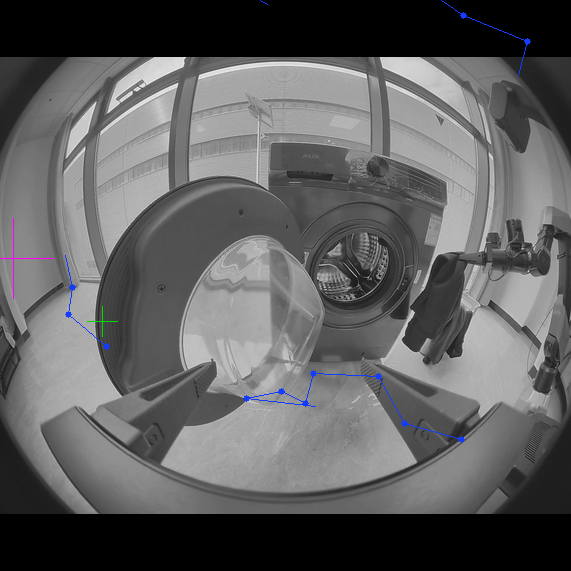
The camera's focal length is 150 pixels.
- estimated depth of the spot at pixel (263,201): 213 millimeters
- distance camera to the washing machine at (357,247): 728 millimeters
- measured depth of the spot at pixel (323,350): 645 millimeters
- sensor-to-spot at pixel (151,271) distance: 108 millimeters
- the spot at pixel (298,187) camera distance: 367 millimeters
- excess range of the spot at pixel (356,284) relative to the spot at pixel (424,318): 447 millimeters
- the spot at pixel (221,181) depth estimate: 162 millimeters
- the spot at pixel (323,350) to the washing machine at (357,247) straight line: 526 millimeters
